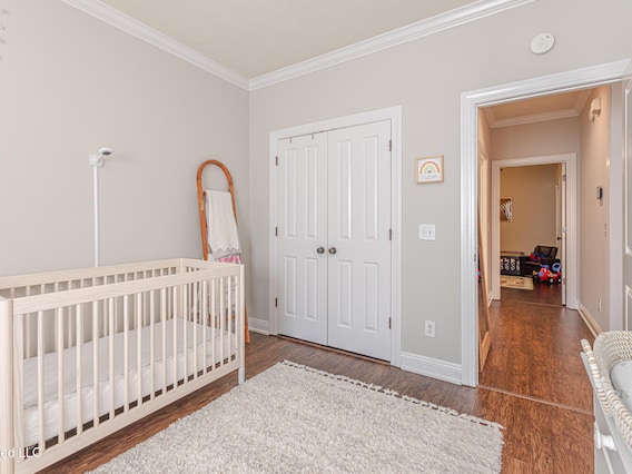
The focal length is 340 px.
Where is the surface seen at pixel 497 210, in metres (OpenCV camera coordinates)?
(2.65, -0.38, 5.13)

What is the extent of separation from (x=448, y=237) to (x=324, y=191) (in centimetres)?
110

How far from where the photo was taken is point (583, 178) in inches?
163

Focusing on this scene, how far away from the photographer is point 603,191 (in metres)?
3.27

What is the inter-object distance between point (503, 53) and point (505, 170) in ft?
20.3

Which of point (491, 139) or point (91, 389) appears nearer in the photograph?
point (91, 389)

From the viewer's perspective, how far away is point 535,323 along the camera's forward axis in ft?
12.4

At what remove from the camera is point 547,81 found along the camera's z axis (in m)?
2.07

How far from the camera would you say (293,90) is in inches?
123

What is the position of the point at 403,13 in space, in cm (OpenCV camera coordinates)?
(58, -151, 233)

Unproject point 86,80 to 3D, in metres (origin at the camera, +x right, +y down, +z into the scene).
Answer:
(-1.46, -0.99, 2.10)

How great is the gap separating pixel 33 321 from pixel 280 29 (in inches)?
96.5

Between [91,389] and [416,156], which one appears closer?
[91,389]

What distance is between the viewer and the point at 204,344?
2.02 metres

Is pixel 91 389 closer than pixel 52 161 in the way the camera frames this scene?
Yes

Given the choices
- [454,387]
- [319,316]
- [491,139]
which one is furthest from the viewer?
[491,139]

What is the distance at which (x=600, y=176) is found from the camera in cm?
339

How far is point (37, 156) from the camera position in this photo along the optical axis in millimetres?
1882

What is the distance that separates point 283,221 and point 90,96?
1.76 metres

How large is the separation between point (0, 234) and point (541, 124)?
5.59 meters

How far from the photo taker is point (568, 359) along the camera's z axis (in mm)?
2798

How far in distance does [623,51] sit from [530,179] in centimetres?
604

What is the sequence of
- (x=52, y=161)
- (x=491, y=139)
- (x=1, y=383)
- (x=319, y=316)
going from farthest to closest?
1. (x=491, y=139)
2. (x=319, y=316)
3. (x=52, y=161)
4. (x=1, y=383)
